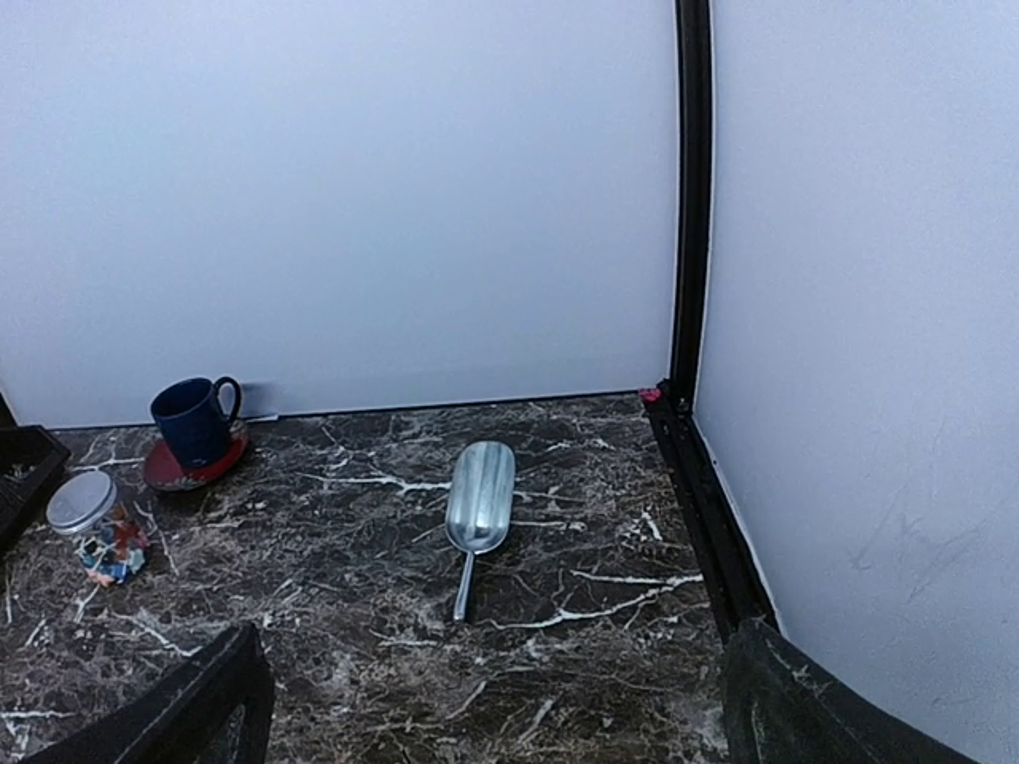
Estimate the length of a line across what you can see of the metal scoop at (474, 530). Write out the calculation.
True span ≈ 5.4 cm
Edges: (446, 528), (506, 534)
Span in the image = √((506 - 446)² + (534 - 528)²) = 60 px
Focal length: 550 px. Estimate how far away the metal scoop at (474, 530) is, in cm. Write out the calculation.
Distance from the camera = focal length × true span / span in the image = 550 × 5.4 / 60 = 49.5 cm
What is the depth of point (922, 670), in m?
0.215
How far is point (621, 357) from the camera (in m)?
0.693
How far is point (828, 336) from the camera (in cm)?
34.3
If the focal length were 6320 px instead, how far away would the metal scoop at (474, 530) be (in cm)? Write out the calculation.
Distance from the camera = focal length × true span / span in the image = 6320 × 5.4 / 60 = 568.8 cm
